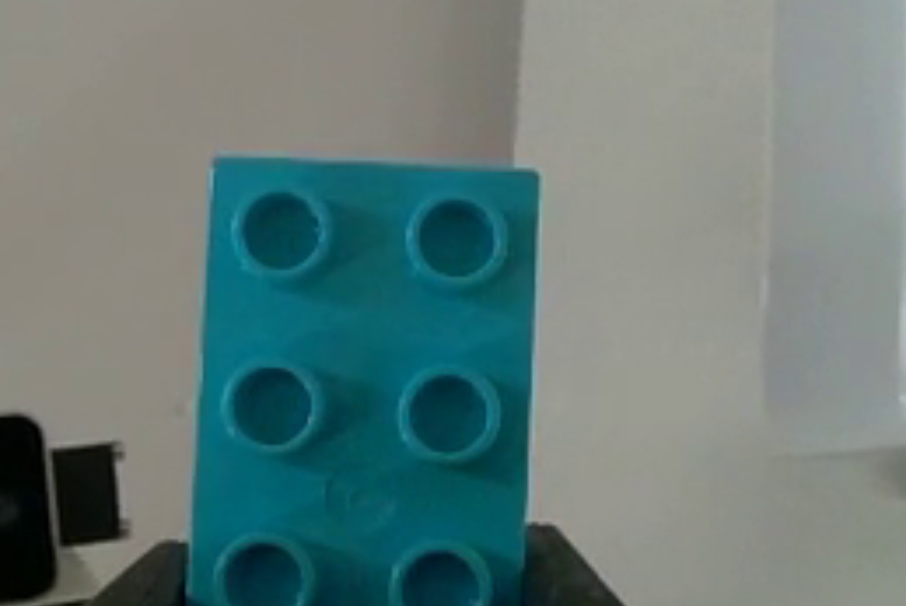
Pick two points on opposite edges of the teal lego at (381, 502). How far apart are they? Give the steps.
True size: about 3.0 cm
Edge pixels: (193, 494), (522, 509)
Apparent size = sqrt((522 - 193)^2 + (509 - 494)^2) = 329 px
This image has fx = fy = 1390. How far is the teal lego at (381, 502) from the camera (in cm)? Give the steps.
Depth = focal length * true size / apparent size = 1390 * 3.0 / 329 = 12.7 cm
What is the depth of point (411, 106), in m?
0.819
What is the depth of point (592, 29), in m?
0.651
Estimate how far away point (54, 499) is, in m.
0.309
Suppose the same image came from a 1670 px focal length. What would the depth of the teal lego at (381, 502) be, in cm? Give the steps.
Depth = focal length * true size / apparent size = 1670 * 3.0 / 329 = 15.2 cm
